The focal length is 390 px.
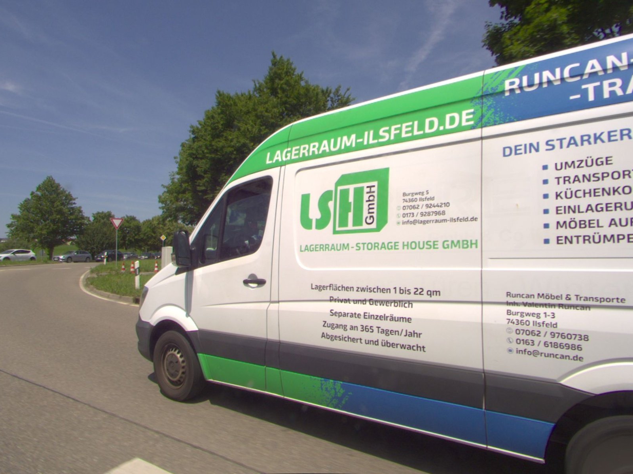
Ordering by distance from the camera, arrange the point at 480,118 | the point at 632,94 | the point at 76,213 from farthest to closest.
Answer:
the point at 76,213
the point at 480,118
the point at 632,94

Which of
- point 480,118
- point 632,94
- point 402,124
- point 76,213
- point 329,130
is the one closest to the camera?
point 632,94

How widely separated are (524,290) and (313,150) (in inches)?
69.8

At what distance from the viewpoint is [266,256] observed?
124 inches

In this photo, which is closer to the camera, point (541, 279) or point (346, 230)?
point (541, 279)

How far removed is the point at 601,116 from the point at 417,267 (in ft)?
4.09

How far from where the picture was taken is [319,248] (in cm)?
294

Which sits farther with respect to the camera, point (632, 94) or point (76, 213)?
point (76, 213)

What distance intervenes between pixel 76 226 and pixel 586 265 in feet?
213

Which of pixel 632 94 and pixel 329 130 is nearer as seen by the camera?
pixel 632 94

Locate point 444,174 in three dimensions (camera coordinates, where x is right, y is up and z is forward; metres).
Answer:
(0.82, 0.38, 2.52)

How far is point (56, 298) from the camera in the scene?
473 inches

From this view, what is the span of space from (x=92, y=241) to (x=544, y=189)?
7443 centimetres

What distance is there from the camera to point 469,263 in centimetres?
235

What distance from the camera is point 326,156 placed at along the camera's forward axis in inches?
118

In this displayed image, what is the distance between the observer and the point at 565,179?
2148 millimetres

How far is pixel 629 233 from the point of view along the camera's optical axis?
6.45 feet

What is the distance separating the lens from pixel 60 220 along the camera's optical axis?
52.2 meters

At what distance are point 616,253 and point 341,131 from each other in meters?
1.88

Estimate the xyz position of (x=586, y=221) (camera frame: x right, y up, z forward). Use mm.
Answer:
(1412, 80, 2064)

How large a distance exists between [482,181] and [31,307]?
1153 centimetres

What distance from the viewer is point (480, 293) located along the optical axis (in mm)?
2301

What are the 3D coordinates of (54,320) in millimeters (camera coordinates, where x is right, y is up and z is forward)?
(-5602, -1716, 8173)
